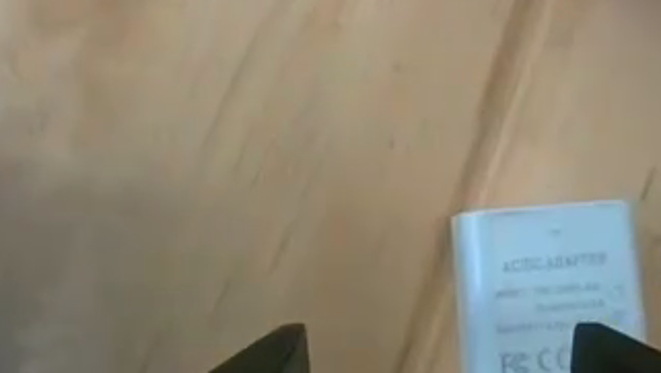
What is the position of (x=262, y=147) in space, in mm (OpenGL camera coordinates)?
(-15, 9, -153)

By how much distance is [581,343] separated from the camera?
9.9cm

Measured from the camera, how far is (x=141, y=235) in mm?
152

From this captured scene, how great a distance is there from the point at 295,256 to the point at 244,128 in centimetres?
3.1

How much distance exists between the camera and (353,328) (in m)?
0.15

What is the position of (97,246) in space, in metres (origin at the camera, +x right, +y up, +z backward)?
(-0.052, -0.014, -0.152)

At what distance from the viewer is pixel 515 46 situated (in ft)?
0.51

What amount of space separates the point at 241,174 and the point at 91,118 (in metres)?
0.04

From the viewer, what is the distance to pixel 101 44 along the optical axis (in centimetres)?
15.6

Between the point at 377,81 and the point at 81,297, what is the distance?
0.270 ft

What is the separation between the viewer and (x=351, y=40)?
0.15 m

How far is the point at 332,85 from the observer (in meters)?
0.15

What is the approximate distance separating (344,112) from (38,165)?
0.228ft

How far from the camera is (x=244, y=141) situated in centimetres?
15.3

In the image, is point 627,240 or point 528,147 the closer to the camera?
point 627,240

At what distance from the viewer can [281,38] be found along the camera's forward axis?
0.509 feet

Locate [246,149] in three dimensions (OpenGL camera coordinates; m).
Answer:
(-0.019, 0.008, -0.153)

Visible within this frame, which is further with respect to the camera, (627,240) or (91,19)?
(91,19)

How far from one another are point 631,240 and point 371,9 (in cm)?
7.7

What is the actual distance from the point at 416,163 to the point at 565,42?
0.04 meters
